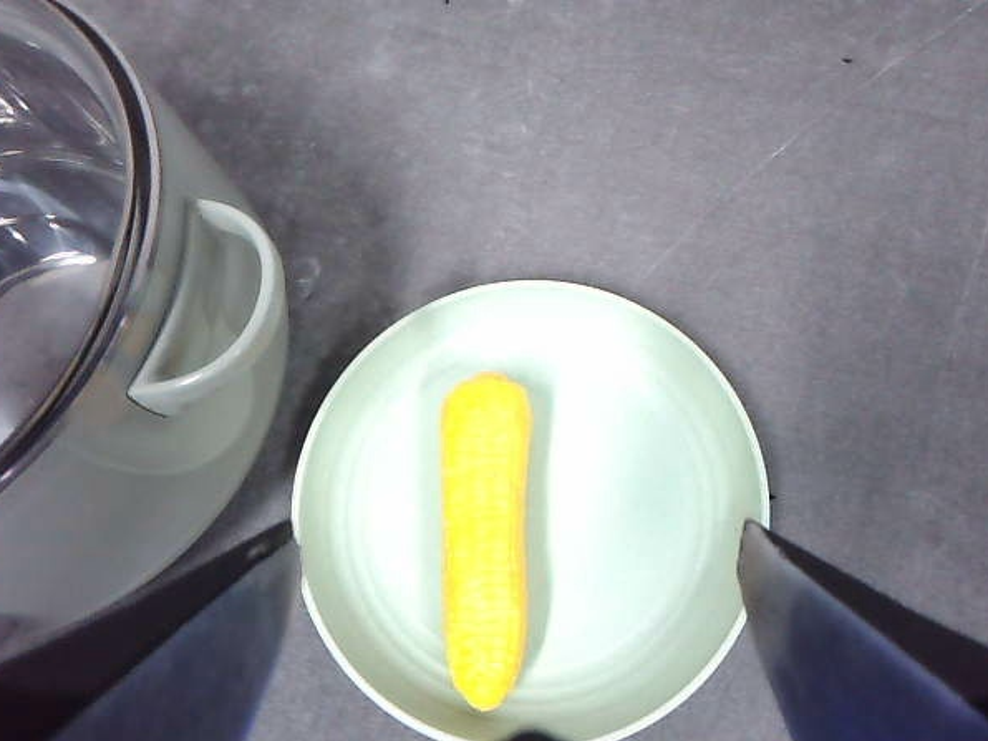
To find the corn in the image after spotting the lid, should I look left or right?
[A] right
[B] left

A

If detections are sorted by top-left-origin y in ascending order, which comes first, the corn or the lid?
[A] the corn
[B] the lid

B

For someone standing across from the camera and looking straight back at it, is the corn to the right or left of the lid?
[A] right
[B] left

B

